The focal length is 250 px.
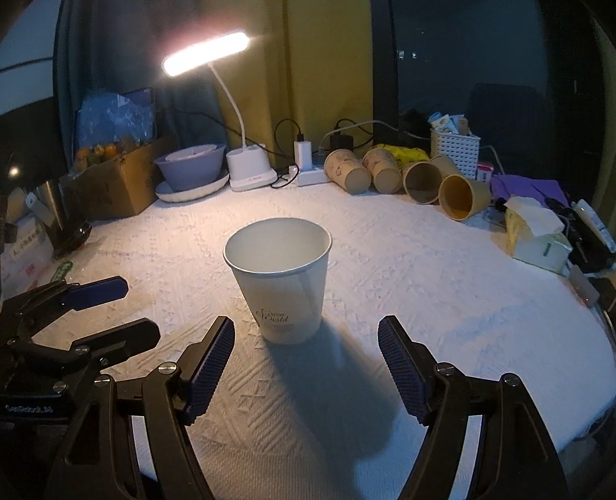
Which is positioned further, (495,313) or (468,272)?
(468,272)

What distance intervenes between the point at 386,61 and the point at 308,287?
0.573 meters

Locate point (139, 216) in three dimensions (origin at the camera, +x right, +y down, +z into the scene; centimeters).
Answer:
(-34.3, -7.0, 41.6)

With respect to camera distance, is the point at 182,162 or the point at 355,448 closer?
the point at 355,448

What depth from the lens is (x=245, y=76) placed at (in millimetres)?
405

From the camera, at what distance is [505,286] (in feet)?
0.664

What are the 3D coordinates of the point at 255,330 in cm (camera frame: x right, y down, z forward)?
(-4.3, 6.8, 19.6)

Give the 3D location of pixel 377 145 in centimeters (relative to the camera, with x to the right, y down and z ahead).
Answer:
(15.3, -23.3, 50.0)

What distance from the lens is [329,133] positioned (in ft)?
1.552

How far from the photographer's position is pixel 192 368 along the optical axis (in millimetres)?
72

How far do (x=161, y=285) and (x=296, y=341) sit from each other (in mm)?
176

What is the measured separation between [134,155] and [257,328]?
1.457ft

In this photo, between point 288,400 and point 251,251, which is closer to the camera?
point 288,400

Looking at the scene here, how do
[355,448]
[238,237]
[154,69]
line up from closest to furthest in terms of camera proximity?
1. [355,448]
2. [238,237]
3. [154,69]

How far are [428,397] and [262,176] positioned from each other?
510mm

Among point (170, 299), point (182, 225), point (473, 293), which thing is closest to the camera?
point (473, 293)

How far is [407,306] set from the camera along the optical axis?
20.5cm

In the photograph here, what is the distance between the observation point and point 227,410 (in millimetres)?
136

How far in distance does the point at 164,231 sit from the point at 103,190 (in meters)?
0.213

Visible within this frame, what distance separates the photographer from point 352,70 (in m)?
0.412

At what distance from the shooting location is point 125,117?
1.305 feet

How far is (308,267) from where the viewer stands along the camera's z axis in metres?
0.136

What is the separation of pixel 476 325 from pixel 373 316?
9.6cm
